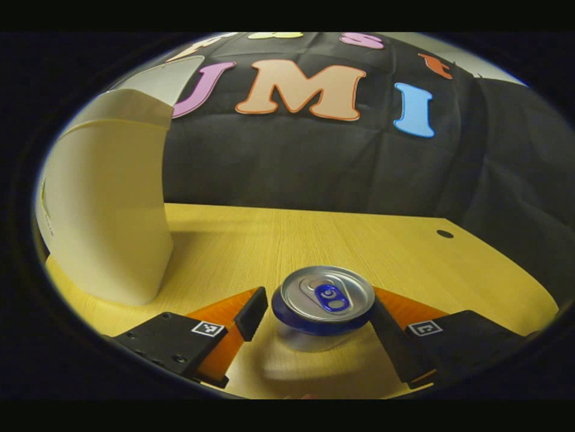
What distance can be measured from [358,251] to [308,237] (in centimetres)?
10.5

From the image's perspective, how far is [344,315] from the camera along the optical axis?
101 millimetres

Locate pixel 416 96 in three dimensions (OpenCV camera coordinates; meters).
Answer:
(0.401, -0.462, 0.389)

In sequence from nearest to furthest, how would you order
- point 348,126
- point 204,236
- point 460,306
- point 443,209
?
point 460,306 → point 204,236 → point 348,126 → point 443,209

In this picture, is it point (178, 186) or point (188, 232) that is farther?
point (178, 186)

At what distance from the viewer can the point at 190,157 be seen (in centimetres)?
50.3

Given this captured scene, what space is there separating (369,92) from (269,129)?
0.337 metres

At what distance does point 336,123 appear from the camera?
47.3 cm

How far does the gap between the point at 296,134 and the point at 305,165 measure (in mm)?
108

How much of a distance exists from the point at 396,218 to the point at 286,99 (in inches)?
20.85

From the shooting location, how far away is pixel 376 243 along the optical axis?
14.04 inches

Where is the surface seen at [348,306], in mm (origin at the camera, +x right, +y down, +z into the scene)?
(39, 69, 108)

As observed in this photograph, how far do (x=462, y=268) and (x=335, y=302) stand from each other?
0.351 meters

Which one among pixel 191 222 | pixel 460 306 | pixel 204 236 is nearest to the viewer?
pixel 460 306

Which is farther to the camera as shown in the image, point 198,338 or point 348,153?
point 348,153

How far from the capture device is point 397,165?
0.510 metres

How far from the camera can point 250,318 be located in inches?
4.26

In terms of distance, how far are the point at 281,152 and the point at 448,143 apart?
587 millimetres

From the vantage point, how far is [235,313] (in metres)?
0.102

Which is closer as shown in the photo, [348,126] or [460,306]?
[460,306]

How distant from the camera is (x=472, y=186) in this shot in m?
0.474

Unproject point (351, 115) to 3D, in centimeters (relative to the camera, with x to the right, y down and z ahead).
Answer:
(17.6, -33.9, 45.8)

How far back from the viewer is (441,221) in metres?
0.513
